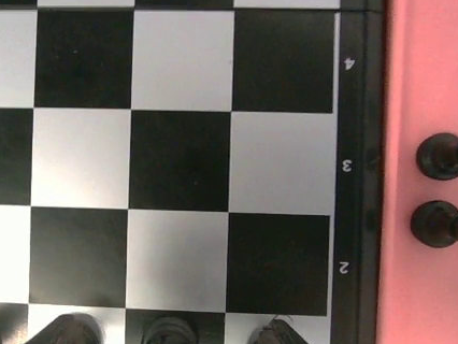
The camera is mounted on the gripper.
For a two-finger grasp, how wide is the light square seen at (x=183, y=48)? Roughly 31 mm
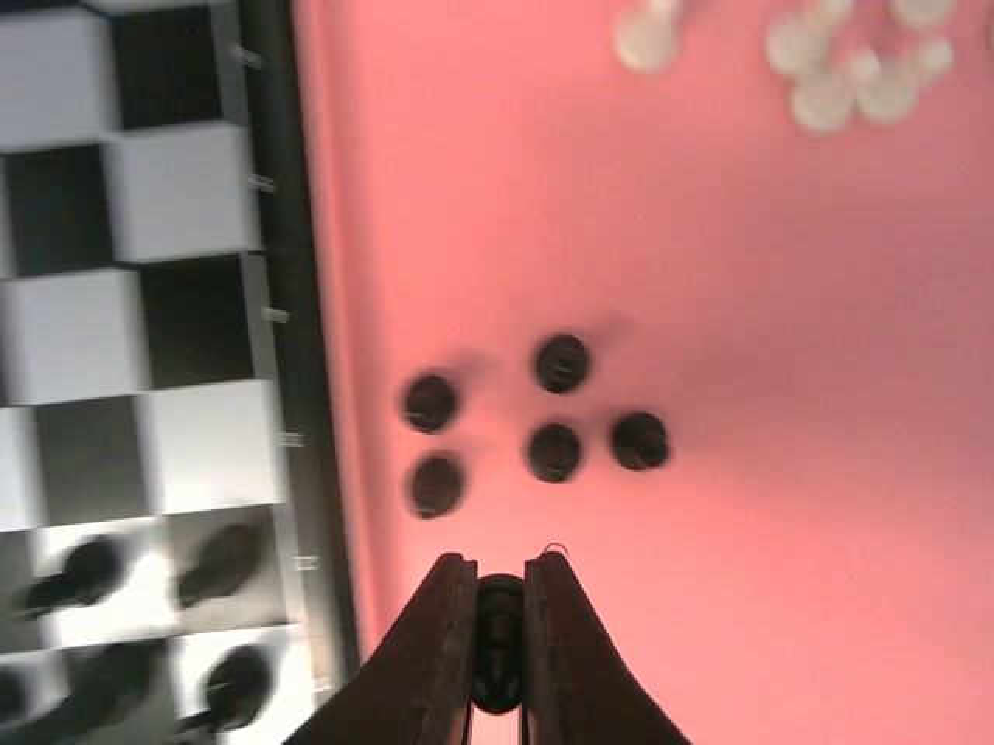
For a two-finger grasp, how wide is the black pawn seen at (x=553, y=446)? Roughly 14 mm
